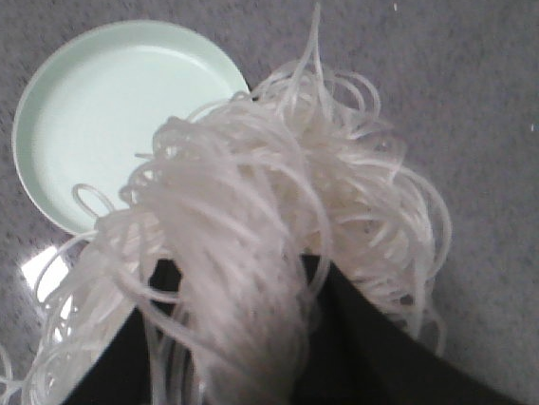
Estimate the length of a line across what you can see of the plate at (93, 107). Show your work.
True size: about 18.2 cm
Opposite edges: (25, 190), (193, 31)
Size in pixels = sqrt((193 - 25)^2 + (190 - 31)^2) = 231 px
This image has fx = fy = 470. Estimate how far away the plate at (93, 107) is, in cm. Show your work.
Depth = focal length * true size / size in pixels = 470 * 18.2 / 231 = 37.0 cm
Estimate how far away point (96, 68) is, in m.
0.397
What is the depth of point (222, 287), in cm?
9.3
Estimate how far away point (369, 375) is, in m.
0.073
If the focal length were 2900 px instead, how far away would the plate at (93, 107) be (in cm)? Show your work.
Depth = focal length * true size / size in pixels = 2900 * 18.2 / 231 = 228.5 cm
